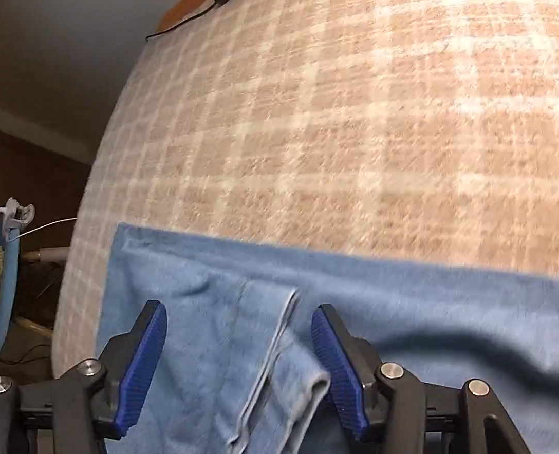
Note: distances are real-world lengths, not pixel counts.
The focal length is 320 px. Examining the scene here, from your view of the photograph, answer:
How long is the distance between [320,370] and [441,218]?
0.240 ft

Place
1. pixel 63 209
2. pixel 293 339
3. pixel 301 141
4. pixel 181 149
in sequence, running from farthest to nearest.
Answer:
pixel 63 209 → pixel 181 149 → pixel 301 141 → pixel 293 339

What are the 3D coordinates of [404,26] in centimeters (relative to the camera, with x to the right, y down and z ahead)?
(7.8, -11.6, 15.0)

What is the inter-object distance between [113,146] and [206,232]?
0.254 metres

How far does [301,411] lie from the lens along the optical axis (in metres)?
0.098

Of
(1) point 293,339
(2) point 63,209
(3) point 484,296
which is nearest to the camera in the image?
(3) point 484,296

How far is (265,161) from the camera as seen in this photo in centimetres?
18.2

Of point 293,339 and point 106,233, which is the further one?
point 106,233

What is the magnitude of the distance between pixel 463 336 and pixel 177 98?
11.76 inches

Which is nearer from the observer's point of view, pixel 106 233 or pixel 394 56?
pixel 394 56

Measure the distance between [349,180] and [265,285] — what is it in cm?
6.2

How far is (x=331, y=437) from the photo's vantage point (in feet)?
0.329

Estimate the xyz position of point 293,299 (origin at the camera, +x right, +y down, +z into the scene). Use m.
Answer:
(0.006, 0.031, 0.134)

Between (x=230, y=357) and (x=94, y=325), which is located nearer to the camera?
(x=230, y=357)

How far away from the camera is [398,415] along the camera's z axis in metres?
0.060

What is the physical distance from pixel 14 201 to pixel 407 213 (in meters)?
0.749

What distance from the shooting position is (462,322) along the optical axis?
89 mm

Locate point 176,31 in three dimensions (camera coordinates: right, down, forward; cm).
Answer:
(-13.2, -26.8, 35.7)

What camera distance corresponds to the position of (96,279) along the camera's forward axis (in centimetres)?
28.7

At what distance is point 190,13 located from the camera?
353 mm

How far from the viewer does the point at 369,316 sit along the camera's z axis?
0.366 ft

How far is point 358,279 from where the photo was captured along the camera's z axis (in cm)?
12.4

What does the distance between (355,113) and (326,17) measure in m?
0.100
